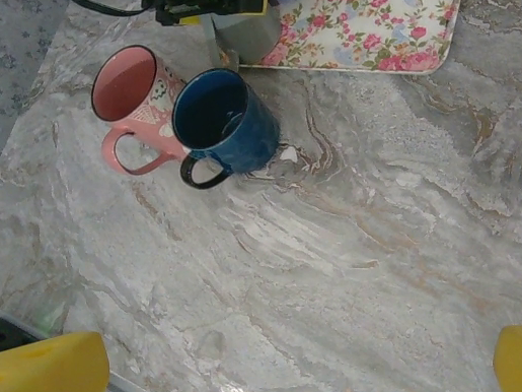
An arrow in the image starts at the blue mug at (222, 122) and ends at the red mug at (135, 91). Ignoring vertical movement, which way does it point, right or left?
A. right
B. left
B. left
Sweeping across the picture rightward, which of the blue mug at (222, 122) or the red mug at (135, 91) gets touched last?
A. the blue mug
B. the red mug
A. the blue mug
